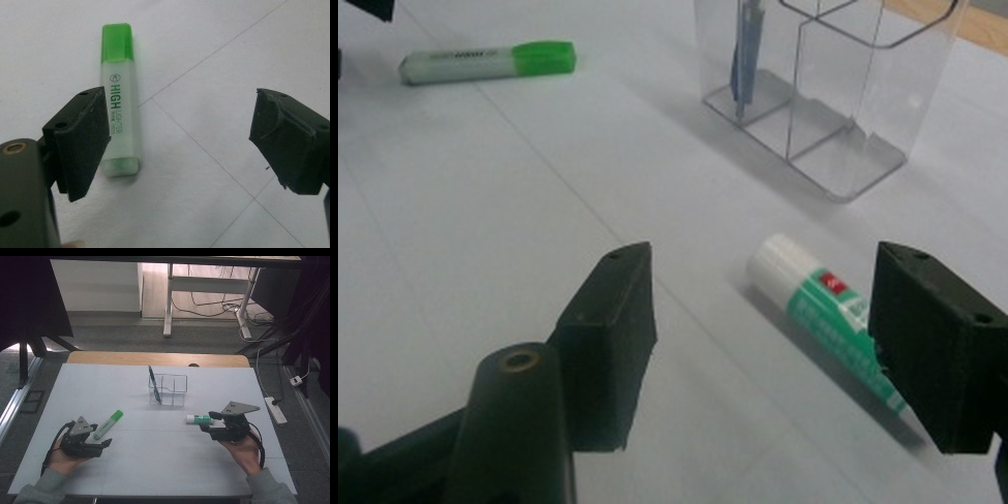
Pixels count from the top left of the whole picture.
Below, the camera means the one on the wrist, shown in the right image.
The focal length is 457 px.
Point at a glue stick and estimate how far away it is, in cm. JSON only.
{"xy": [824, 309], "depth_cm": 17.5}
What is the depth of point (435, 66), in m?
0.314
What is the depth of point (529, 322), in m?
0.202
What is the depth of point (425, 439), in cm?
6.0
